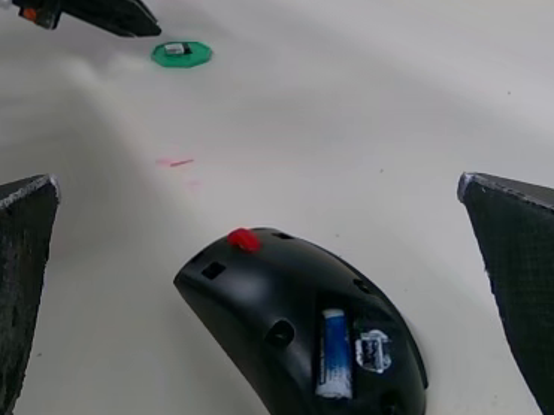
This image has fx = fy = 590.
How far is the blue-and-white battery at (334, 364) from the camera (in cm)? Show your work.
Physical size ≈ 3.0 cm
Endpoints: (334, 309), (334, 397)
Size in the image = 397 - 309 = 88 px
Depth = focal length · physical size / size in the image = 590 · 3.0 / 88 = 20.1 cm
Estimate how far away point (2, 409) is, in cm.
7.6
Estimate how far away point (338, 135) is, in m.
0.366
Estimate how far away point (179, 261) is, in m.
0.272
